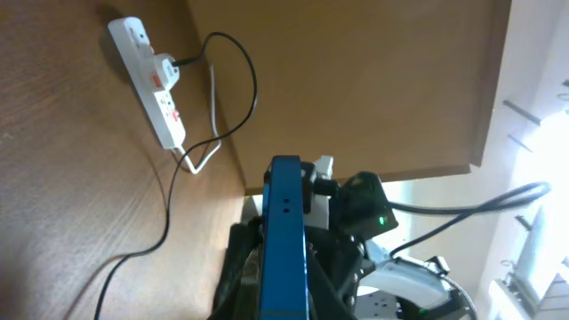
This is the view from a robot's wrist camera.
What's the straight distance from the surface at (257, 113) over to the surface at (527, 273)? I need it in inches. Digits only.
127.4
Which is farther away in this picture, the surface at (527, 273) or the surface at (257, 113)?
surface at (527, 273)
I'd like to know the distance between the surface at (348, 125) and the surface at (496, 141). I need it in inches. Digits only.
98.3
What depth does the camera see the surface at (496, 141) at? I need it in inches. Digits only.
104.6
